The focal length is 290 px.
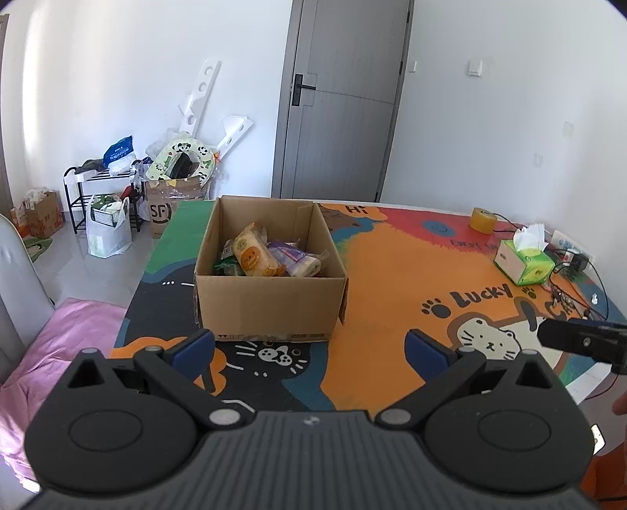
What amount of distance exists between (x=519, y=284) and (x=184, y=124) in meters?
1.949

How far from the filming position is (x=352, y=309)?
0.405 m

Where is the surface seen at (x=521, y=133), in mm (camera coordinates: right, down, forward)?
(873, -537, 885)

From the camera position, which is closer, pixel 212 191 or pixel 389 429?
pixel 389 429

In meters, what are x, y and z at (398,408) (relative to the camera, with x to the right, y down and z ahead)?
(0.022, 0.036, 0.063)

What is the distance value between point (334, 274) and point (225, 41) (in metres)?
1.925

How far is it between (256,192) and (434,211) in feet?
5.066

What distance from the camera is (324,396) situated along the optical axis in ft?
0.927

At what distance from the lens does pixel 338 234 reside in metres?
0.588

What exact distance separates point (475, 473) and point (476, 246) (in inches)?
28.09

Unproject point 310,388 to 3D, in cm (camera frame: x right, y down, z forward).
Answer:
(-0.1, 13.3, 28.8)

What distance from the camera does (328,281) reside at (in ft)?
0.936

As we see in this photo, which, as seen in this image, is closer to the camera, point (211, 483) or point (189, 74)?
point (211, 483)

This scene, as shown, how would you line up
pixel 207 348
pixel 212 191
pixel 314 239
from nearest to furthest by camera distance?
1. pixel 207 348
2. pixel 314 239
3. pixel 212 191

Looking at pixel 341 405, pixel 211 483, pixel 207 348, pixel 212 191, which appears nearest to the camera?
pixel 211 483

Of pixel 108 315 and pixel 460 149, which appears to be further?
pixel 460 149

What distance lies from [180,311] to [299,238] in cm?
22.1

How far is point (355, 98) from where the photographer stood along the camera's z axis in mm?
1828

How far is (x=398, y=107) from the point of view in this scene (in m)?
1.883

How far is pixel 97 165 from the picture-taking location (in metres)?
1.578

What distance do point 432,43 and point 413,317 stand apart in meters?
1.864

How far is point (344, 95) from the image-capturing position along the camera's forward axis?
1.804m

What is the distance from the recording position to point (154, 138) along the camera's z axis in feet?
5.559
